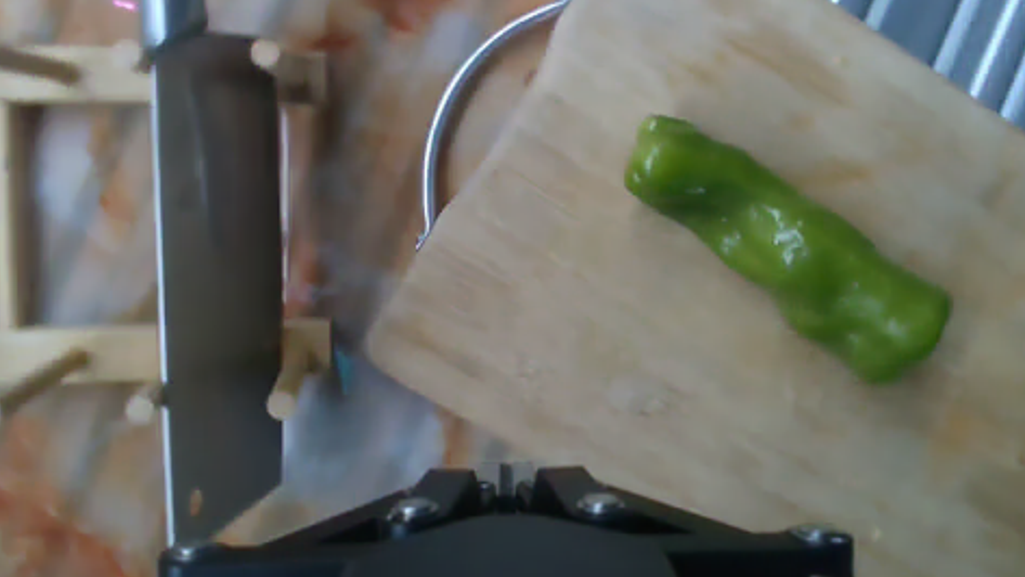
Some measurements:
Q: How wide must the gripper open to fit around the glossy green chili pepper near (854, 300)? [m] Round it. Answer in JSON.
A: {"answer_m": 0.04}
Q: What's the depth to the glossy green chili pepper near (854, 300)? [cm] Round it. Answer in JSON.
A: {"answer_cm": 39}
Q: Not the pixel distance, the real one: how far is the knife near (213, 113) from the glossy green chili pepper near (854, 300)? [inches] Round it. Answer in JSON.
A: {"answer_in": 10}
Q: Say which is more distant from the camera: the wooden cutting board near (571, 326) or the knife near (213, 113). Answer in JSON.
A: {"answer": "wooden cutting board"}
